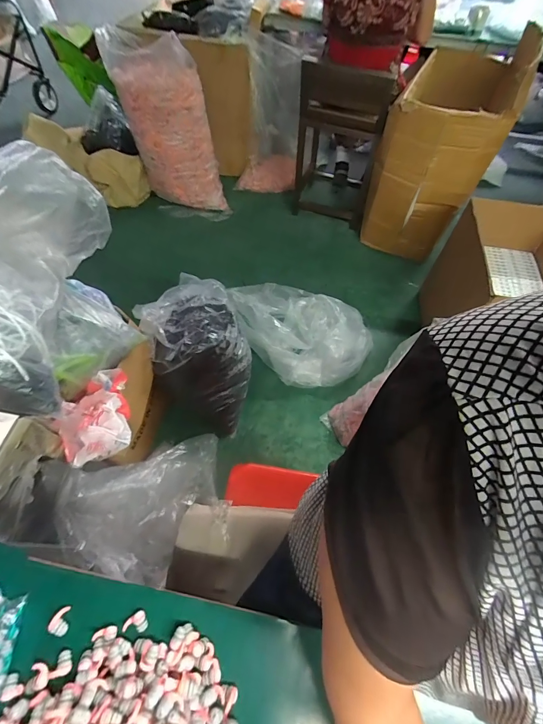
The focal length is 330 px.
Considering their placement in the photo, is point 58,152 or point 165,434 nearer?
point 165,434

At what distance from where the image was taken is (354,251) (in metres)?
1.82

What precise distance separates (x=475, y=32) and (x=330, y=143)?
887mm

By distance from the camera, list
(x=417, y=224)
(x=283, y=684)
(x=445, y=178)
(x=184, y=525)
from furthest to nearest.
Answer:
1. (x=417, y=224)
2. (x=445, y=178)
3. (x=184, y=525)
4. (x=283, y=684)

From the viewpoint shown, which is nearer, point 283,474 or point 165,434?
point 283,474

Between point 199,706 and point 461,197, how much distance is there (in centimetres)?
184.0

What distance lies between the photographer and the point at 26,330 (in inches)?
26.39

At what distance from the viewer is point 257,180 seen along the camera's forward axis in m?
2.10

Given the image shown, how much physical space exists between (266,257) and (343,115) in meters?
0.73

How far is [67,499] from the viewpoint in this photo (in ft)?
2.58

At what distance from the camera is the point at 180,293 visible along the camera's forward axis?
123.1cm

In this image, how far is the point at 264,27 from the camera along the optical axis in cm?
174.0

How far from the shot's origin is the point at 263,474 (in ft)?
2.37

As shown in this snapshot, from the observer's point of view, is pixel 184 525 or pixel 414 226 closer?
pixel 184 525

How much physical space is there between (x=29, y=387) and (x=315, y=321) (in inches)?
40.47

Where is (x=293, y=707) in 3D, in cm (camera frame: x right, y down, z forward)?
(2.5, 36.9, 36.3)

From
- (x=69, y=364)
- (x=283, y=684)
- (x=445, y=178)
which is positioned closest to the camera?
(x=283, y=684)

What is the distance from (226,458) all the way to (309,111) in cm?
154.3

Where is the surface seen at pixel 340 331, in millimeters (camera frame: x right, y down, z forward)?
(279, -122, 1307)

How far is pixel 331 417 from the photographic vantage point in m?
1.29

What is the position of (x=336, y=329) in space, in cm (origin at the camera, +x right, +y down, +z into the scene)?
(26.3, -13.1, 129.9)

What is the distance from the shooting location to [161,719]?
33.2cm

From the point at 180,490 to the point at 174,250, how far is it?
50.59 inches
